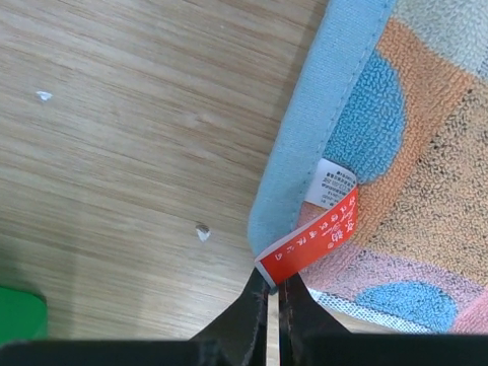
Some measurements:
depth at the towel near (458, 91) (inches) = 4.5
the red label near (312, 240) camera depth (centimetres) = 13.0
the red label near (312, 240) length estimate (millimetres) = 38
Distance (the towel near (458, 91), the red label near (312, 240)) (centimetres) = 6.2
